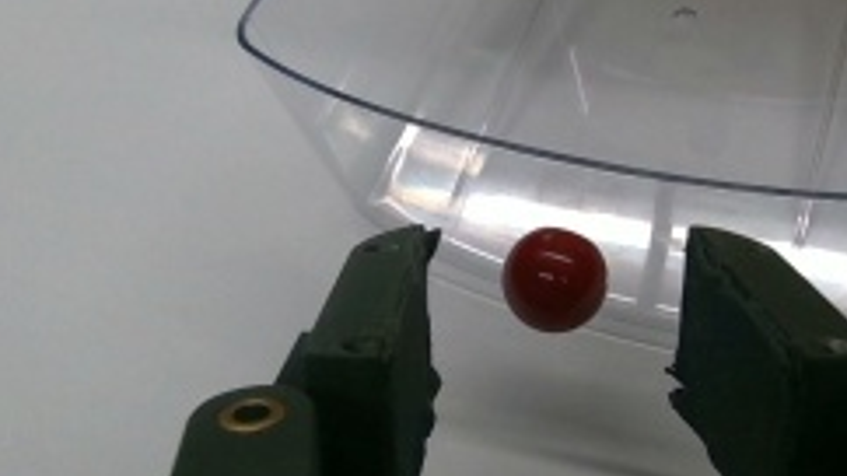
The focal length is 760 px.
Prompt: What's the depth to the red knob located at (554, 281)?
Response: 123 mm

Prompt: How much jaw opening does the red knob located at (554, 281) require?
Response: 17 mm

